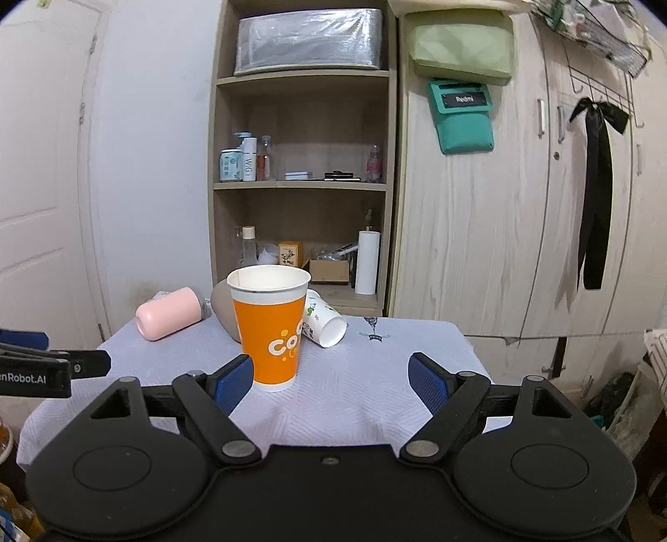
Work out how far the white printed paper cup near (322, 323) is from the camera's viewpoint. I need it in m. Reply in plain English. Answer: I'd estimate 0.434 meters.
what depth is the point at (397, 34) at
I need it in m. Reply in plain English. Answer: Close to 0.582 meters.
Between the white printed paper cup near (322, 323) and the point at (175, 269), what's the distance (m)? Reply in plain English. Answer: Somewhere around 1.063 meters.
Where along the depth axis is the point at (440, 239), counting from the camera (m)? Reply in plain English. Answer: Approximately 0.692 meters.
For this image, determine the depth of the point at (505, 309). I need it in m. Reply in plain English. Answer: Maybe 0.729 meters.
